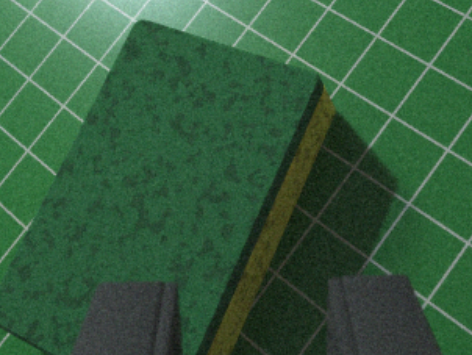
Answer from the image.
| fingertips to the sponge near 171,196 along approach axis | 9 cm |
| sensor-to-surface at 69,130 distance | 25 cm |
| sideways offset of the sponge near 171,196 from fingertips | Left by 2 cm |
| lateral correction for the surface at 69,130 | Left by 6 cm |
